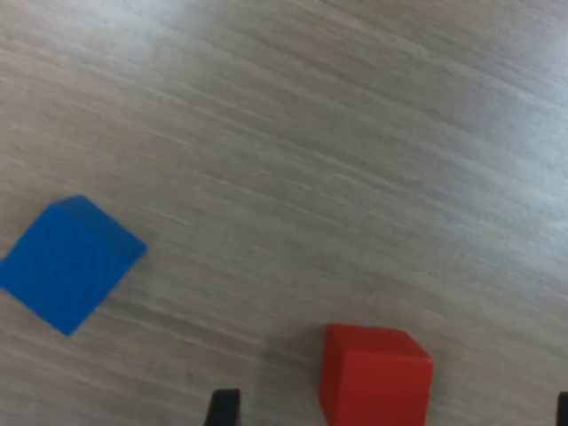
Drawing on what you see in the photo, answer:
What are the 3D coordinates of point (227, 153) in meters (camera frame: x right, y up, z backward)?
(-0.017, 0.019, -0.165)

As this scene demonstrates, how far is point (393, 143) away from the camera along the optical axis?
6.67 inches

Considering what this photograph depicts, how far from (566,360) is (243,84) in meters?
0.139

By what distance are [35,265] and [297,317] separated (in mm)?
78

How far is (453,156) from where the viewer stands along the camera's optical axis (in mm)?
172

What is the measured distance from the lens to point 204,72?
0.162 metres

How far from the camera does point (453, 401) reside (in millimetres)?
180

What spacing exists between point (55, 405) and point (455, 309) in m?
0.129

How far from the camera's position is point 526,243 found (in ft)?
0.580

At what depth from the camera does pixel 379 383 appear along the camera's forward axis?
0.149 metres

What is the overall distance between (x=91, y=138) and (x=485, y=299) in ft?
0.435

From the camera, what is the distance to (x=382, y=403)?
5.90 inches

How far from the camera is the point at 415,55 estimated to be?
6.60 inches

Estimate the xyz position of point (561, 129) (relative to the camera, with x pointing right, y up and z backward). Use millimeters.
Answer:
(88, 27, -174)

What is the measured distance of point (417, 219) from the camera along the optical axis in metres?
0.173

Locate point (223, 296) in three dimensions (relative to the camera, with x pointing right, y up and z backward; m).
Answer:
(-0.019, -0.026, -0.169)

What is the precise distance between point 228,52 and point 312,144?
0.037 meters

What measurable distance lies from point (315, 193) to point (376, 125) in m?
0.028
